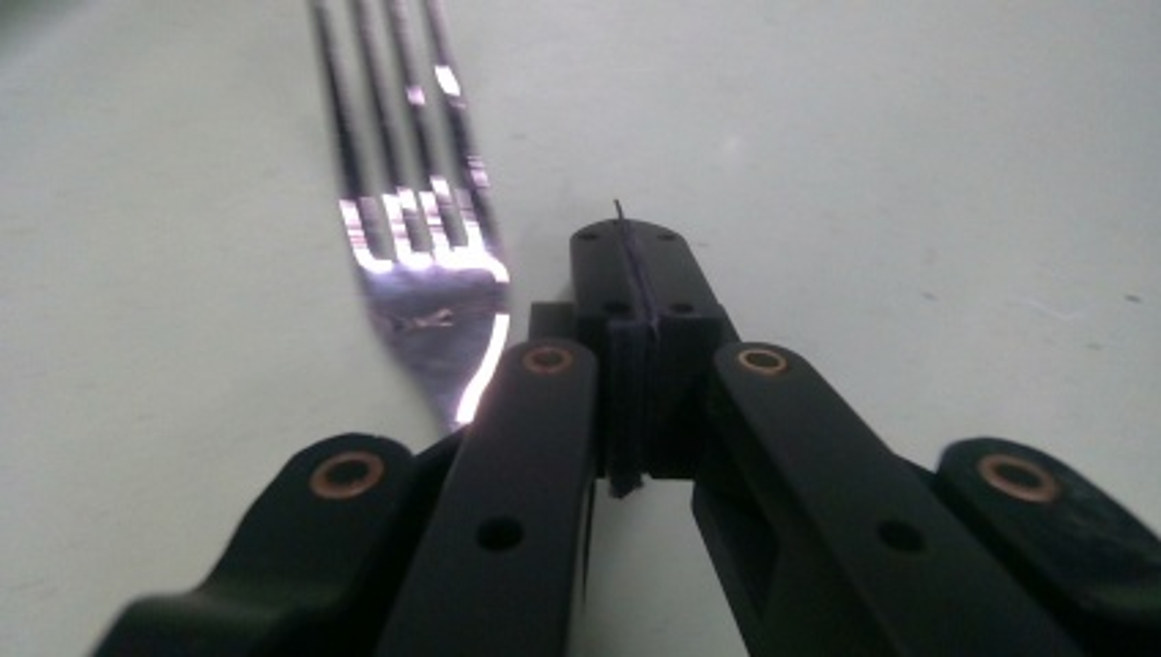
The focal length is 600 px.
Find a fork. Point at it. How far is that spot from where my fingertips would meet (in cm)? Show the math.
Where the fingertips would meet: at (607, 303), depth ≈ 10.8 cm
Fork: at (417, 217), depth ≈ 10.4 cm
Forward = object depth - fingertip depth = 10.4 - 10.8 = -0.4 cm
Right of the fingertips ≈ -3.3 cm
Down from the fingertips ≈ -1.5 cm
Total distance = sqrt(forward^2 + right^2 + down^2) = sqrt((-0.4)^2 + (-3.3)^2 + (-1.5)^2) = 3.6 cm
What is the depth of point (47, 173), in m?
0.093
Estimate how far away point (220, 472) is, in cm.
9.3
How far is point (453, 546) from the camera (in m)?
0.050
